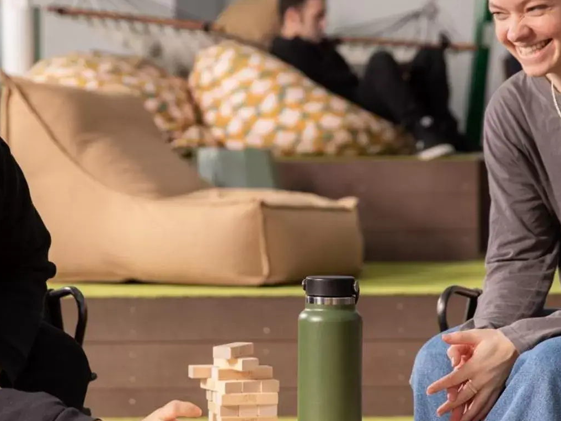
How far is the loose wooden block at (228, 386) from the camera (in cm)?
276.6
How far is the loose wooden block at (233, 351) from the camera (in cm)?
280.4
